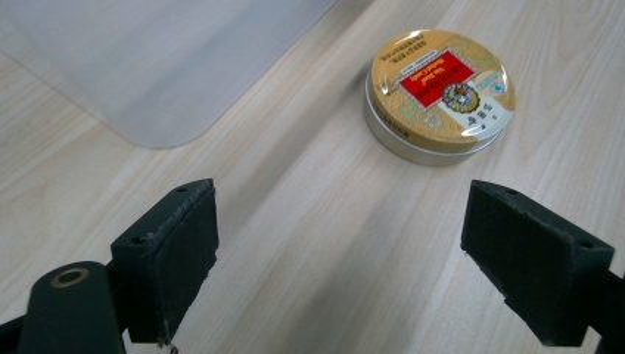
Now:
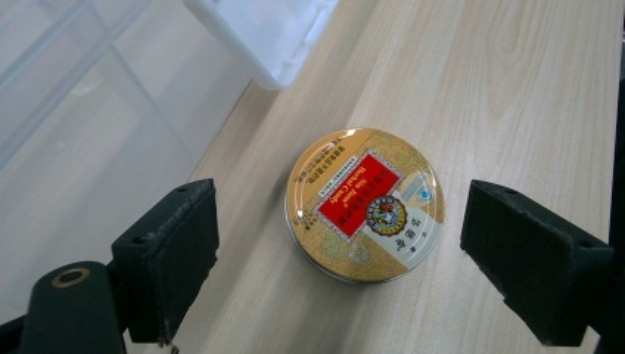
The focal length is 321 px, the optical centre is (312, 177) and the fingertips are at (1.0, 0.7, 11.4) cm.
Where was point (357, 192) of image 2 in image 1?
[435, 76]
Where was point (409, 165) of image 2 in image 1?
[484, 65]
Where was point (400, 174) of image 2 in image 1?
[475, 70]
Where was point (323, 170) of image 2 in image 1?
[406, 55]
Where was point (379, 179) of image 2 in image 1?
[456, 70]
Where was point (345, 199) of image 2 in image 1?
[424, 80]
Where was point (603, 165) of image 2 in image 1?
out of view
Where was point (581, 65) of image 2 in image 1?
out of view
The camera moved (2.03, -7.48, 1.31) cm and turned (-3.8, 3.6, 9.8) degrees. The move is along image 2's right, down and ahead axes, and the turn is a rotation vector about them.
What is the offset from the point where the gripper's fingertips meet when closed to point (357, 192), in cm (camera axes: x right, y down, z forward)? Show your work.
In image 1: (435, 76)
Lens distortion: small
Without the rotation = (435, 76) rotated by (3.8, -3.6, -9.8) degrees = (395, 36)
Shift in y = 36 − 192 = -156 px
Pixels from centre = 36 − 177 = -141 px
Depth = (focal length × move down − pixels from centre × move ahead) ÷ shift = (321 × (-7.48) − (-141) × 1.31) ÷ (-156) = (-2401.08 − (-184.71)) ÷ (-156) = -2216.37 ÷ (-156) = 14.2 cm
Right of the camera = (x − centre x) × depth ÷ focal length = (357 − 312) × 14.2 ÷ 321 = 2.0 cm
Down from the camera = (y − centre y) × depth ÷ focal length = (192 − 177) × 14.2 ÷ 321 = 0.7 cm
Offset = (right, down, depth) − fingertips = (2.0, 0.7, 14.2) − (1.0, 0.7, 11.4) = (1.0, 0.0, 2.8) cm
Would closing now pinch that exact spot? no
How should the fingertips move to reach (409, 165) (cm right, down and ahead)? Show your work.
In image 1: (484, 65)
Lens distortion: small
Without the rotation = (484, 65) rotated by (3.8, -3.6, -9.8) degrees = (440, 18)
Shift in y = 18 − 165 = -147 px
Pixels from centre = 18 − 177 = -159 px
Depth = (focal length × move down − pixels from centre × move ahead) ÷ shift = (321 × (-7.48) − (-159) × 1.31) ÷ (-147) = (-2401.08 − (-208.29)) ÷ (-147) = -2192.79 ÷ (-147) = 14.9 cm
Right of the camera = (x − centre x) × depth ÷ focal length = (409 − 312) × 14.9 ÷ 321 = 4.5 cm
Down from the camera = (y − centre y) × depth ÷ focal length = (165 − 177) × 14.9 ÷ 321 = -0.6 cm
Offset = (right, down, depth) − fingertips = (4.5, -0.6, 14.9) − (1.0, 0.7, 11.4) = (3.5, -1.3, 3.5) cm
Would closing now pinch that exact spot? no
